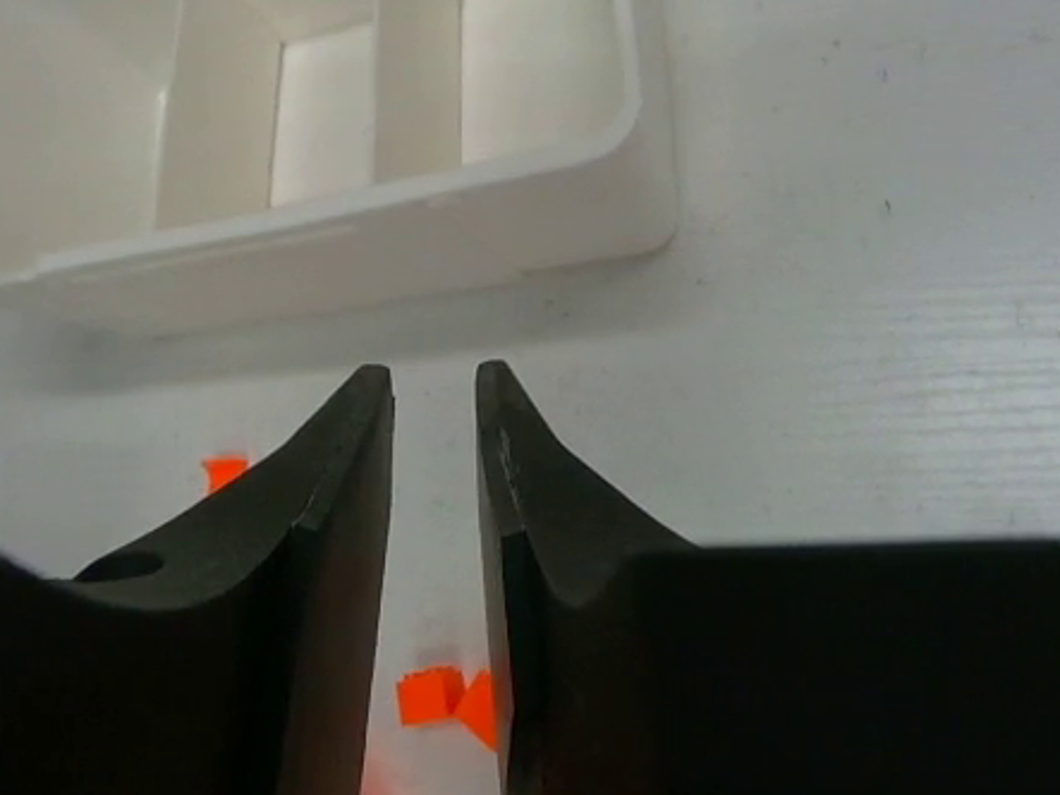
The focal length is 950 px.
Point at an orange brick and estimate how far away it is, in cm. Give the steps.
Location: (431, 690)
Edge pixels: (398, 695), (460, 695)
Size in the image = 460 − 398 = 62 px
Actual size ≈ 1.9 cm
Distance = focal length × actual size / size in the image = 950 × 1.9 / 62 = 29.1 cm
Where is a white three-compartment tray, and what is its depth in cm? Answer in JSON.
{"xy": [343, 73], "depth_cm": 39.2}
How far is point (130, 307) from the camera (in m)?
0.343
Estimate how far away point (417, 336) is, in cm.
34.1
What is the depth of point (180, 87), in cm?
34.2
